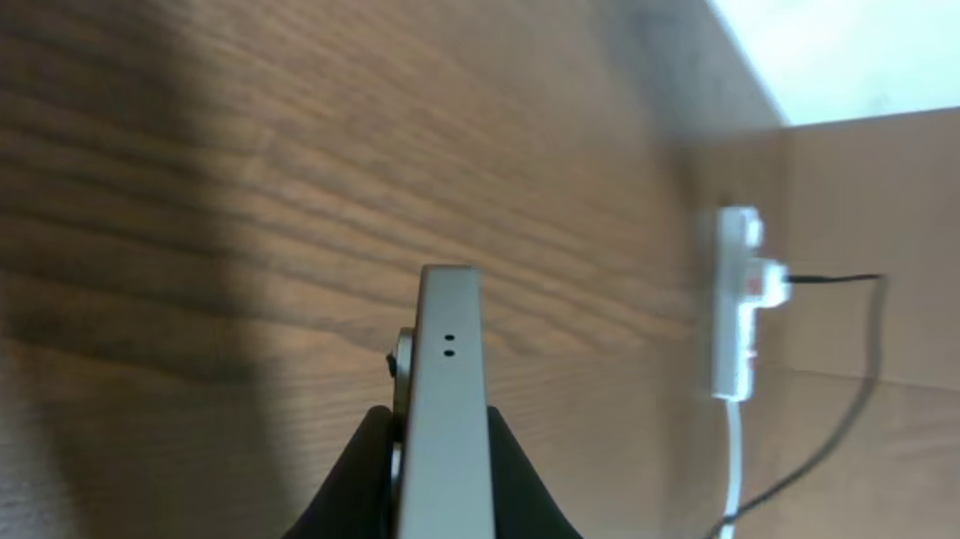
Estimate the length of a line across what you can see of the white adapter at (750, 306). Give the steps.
True span ≈ 20.3 cm
Opposite edges: (748, 397), (754, 210)
Span in pixels = √((754 - 748)² + (397 - 210)²) = 187 px
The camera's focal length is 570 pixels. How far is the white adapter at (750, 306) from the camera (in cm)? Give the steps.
Depth = focal length × true span / span in pixels = 570 × 20.3 / 187 = 61.9 cm
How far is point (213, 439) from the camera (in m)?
0.169
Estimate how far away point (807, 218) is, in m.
0.932
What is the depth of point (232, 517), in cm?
17.4
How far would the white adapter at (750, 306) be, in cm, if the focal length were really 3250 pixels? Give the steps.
Depth = focal length × true span / span in pixels = 3250 × 20.3 / 187 = 352.8 cm
